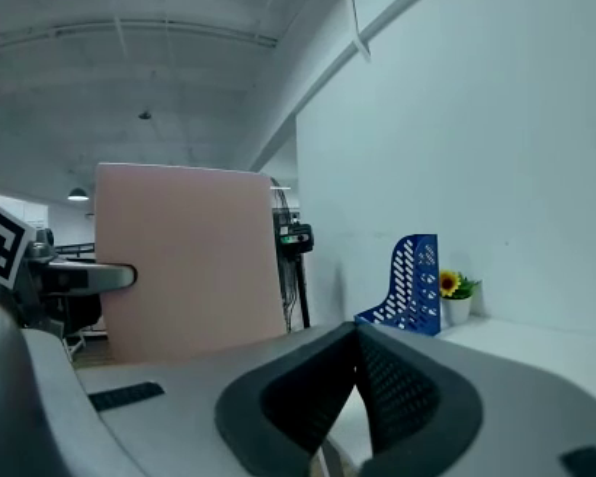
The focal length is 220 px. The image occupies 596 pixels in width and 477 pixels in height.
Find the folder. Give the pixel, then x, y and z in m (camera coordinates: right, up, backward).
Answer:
(186, 271), at (-0.151, -0.045, -0.297)

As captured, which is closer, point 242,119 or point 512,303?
point 512,303

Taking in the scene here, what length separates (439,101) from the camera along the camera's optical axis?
58.9 centimetres

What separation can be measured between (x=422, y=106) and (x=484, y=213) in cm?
48.1

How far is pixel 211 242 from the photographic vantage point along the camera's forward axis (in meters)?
0.31

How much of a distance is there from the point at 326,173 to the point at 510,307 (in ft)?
4.07

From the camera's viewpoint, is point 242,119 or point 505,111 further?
point 242,119

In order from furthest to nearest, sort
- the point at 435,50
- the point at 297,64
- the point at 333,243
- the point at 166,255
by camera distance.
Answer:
the point at 297,64 > the point at 333,243 > the point at 435,50 > the point at 166,255

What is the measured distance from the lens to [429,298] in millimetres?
530

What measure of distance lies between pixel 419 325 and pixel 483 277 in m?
0.27

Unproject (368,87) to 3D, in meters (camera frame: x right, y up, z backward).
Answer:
(0.328, 0.778, -0.937)

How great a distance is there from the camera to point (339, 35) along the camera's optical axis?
3.416 feet

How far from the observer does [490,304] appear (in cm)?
50.6

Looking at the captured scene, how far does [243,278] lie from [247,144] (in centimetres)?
389.8

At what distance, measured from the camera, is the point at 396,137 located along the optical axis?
815mm

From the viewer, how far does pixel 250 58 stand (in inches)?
103.21

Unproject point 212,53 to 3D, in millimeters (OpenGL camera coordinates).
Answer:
(-1324, 2464, -2463)

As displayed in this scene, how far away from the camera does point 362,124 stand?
101.3cm

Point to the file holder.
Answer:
[407, 284]
